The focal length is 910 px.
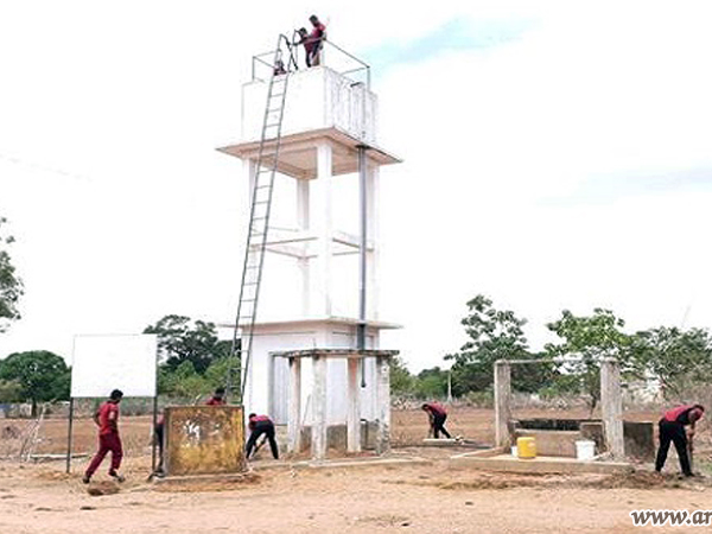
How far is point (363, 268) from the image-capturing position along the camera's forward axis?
24.9 metres

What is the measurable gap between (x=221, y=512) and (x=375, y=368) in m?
10.5

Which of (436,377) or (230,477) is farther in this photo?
(436,377)

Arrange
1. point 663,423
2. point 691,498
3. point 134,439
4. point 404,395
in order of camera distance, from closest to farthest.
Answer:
1. point 691,498
2. point 663,423
3. point 134,439
4. point 404,395

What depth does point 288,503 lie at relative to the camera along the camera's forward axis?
14.2m

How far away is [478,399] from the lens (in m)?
58.5

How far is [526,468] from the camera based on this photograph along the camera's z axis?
1855cm

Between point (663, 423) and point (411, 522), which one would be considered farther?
point (663, 423)

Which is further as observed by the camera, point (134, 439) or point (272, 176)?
point (134, 439)

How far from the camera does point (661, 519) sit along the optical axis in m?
11.9

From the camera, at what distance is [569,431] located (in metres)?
20.9

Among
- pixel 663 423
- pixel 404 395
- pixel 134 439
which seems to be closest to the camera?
pixel 663 423

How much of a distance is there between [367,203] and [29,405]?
43978 mm

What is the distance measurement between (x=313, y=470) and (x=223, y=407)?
2725 mm

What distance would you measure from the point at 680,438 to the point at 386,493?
565cm

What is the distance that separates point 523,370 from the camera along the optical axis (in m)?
55.5

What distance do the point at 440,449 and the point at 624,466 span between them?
8191 mm

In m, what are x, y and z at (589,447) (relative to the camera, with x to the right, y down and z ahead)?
(4.82, 3.74, 18.89)

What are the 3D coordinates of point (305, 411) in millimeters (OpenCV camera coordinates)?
(-1296, 3703, 23490)

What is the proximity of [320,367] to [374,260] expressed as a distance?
5.27 m

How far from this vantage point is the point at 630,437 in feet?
68.7

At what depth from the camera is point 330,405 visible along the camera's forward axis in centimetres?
2388

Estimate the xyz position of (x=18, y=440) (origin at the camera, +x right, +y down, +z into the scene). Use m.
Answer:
(-12.30, 6.33, 33.36)
